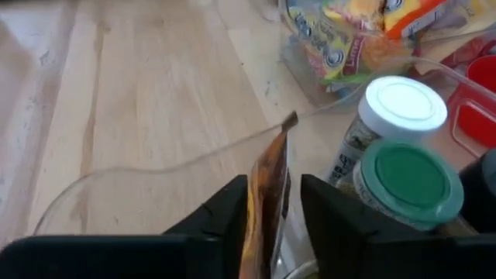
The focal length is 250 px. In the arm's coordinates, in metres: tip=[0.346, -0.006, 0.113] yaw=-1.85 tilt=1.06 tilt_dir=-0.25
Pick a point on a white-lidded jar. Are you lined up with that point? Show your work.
White-lidded jar: pixel (401, 108)
Where the gripper would land if lowered vertically: (268, 259)
Offset right in the image ≈ 0.077 m
Offset up in the image ≈ 0.051 m
Image right, in the arm's axes = (cos(yaw), sin(yaw)) = (cos(-1.85), sin(-1.85)) = (-0.276, -0.961)
Image up, in the arm's axes = (-sin(yaw), cos(yaw)) = (0.961, -0.276)
Move = offset right * image right + offset up * image up = 0.077 * (-0.276, -0.961) + 0.051 * (0.961, -0.276) = (0.028, -0.088) m
Goal = tip + move = (0.346, -0.006) + (0.028, -0.088) = (0.374, -0.094) m
Distance to move = sqrt(0.028^2 + (-0.088)^2) = 0.092 m
Lined up (within 0.02 m)? 0.092 >= 0.02, so no
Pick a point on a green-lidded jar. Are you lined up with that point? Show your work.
Green-lidded jar: pixel (407, 183)
Where the gripper would land if lowered vertically: (268, 259)
Offset right in the image ≈ 0.061 m
Offset up in the image ≈ 0.002 m
Image right, in the arm's axes = (cos(yaw), sin(yaw)) = (cos(-1.85), sin(-1.85)) = (-0.276, -0.961)
Image up, in the arm's axes = (-sin(yaw), cos(yaw)) = (0.961, -0.276)
Move = offset right * image right + offset up * image up = 0.061 * (-0.276, -0.961) + 0.002 * (0.961, -0.276) = (-0.015, -0.059) m
Goal = tip + move = (0.346, -0.006) + (-0.015, -0.059) = (0.331, -0.065) m
Distance to move = sqrt((-0.015)^2 + (-0.059)^2) = 0.061 m
Lined up (within 0.02 m)? 0.061 >= 0.02, so no
